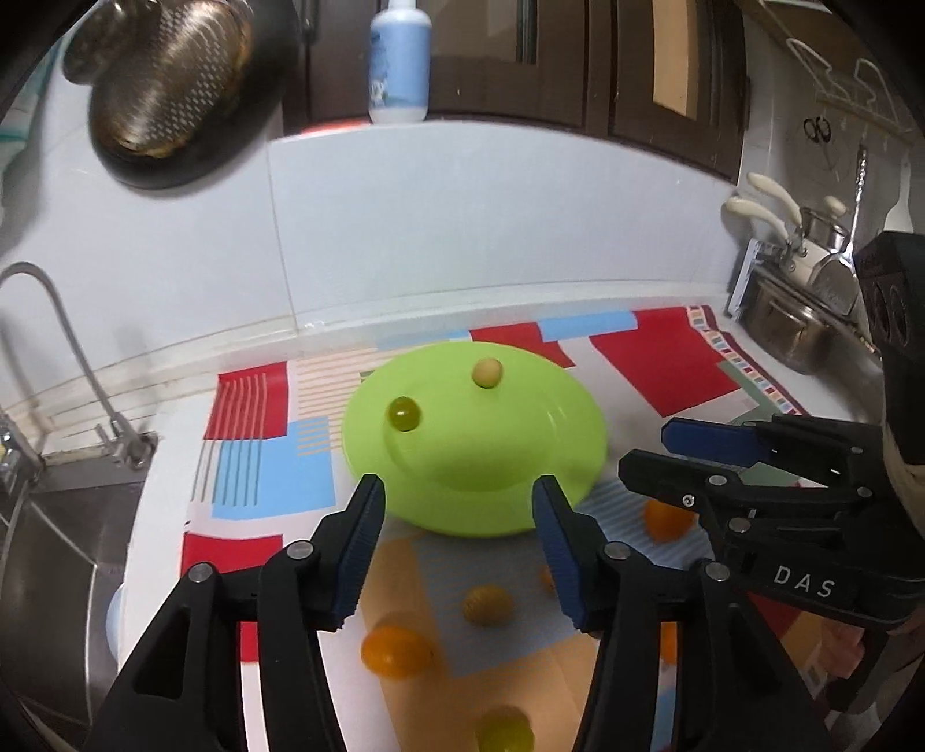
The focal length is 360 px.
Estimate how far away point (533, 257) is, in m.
0.386
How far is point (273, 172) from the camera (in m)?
0.245
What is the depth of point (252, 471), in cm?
25.9
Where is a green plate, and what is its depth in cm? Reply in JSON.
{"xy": [461, 474], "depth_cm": 26.4}
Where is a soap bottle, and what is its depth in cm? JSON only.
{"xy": [390, 98], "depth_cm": 24.0}
